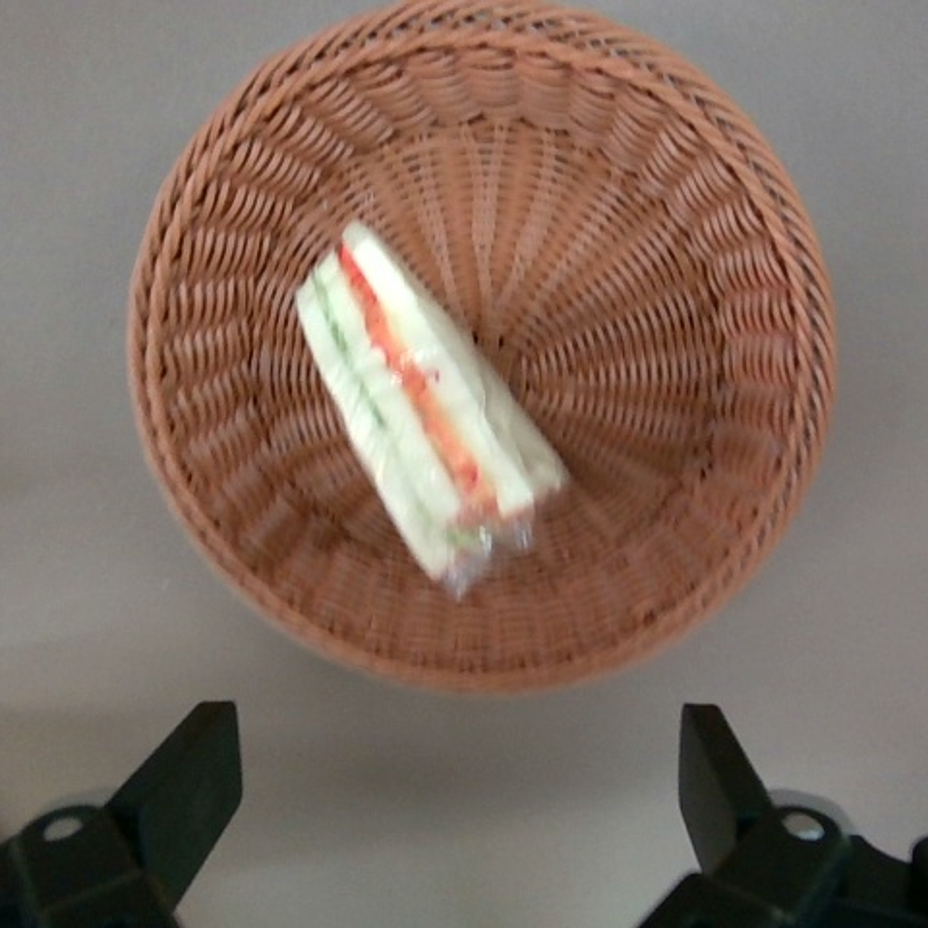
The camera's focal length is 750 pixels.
* **gripper line-up move for the sandwich at [424, 432] (centimeters; count right and up as positive):** [-2.2, 4.9]
* **axial distance tip to the sandwich at [424, 432] (centimeters):** 11.4
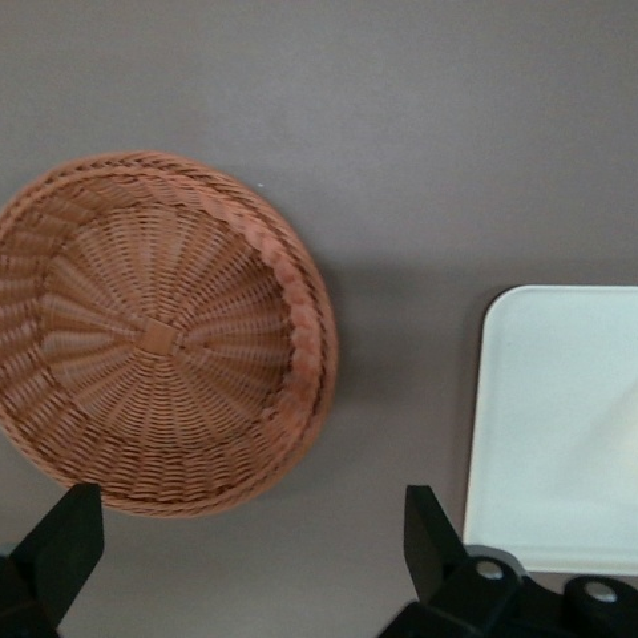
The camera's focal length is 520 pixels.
* **gripper line-up move for the basket at [149, 332] (centimeters; use signs: + is right and up):** [-11.0, 0.1]
* **axial distance tip to the basket at [149, 332] (centimeters):** 27.6
